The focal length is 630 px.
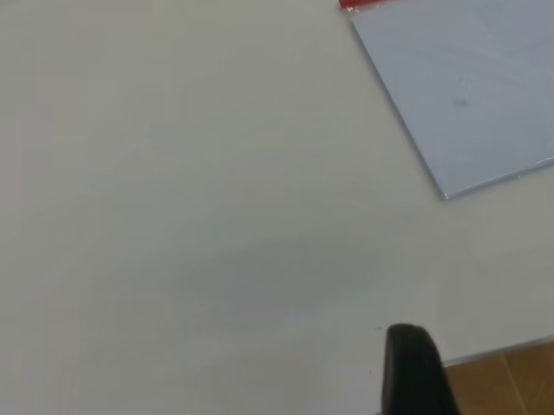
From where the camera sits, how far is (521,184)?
0.52 m

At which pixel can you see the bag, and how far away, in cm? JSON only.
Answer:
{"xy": [499, 85], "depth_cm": 56.3}

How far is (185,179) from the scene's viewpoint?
54.6 centimetres

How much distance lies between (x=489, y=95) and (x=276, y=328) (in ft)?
0.92

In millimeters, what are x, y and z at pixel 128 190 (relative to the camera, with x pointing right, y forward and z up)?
(-128, 546, 15)

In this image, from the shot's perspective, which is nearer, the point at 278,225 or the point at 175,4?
the point at 278,225

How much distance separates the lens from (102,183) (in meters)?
0.55

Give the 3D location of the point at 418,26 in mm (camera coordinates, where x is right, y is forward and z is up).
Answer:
(134, 604, 173)

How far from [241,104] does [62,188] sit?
17.5 centimetres

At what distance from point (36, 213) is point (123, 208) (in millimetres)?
74

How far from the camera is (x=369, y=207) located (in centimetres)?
51.9

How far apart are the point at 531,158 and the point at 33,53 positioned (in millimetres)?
474

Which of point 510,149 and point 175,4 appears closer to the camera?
point 510,149

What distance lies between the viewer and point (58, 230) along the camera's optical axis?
533mm

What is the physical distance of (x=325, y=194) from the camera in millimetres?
528

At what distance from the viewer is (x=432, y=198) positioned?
51.8cm

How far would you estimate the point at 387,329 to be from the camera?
0.47m
